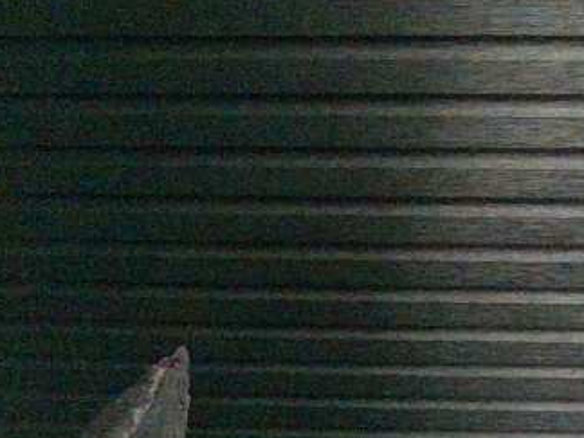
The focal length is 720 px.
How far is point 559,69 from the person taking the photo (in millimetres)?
256

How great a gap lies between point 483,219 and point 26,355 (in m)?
0.232

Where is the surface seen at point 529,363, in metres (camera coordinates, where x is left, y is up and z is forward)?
(-0.114, -0.070, 0.336)

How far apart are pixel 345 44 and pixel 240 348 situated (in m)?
0.162

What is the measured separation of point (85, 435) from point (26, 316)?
294 millimetres

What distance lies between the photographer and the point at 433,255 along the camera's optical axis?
0.316 meters

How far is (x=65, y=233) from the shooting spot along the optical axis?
339mm

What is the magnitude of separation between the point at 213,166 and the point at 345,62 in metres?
0.074

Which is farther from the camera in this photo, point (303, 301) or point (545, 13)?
point (303, 301)

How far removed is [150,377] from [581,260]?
25.0cm

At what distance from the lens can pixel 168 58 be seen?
0.930 feet

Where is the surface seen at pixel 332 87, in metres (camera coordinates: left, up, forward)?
(-0.016, 0.050, 0.276)

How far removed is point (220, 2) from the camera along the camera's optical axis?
26.7 centimetres

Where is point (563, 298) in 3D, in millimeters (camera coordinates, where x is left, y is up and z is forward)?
(-123, -36, 316)

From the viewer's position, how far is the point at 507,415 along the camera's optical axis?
1.159ft

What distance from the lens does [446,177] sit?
11.46 inches

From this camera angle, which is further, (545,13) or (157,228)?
(157,228)

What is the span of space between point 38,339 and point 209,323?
85 mm

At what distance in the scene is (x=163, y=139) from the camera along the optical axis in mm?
304

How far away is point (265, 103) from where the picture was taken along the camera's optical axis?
11.31 inches
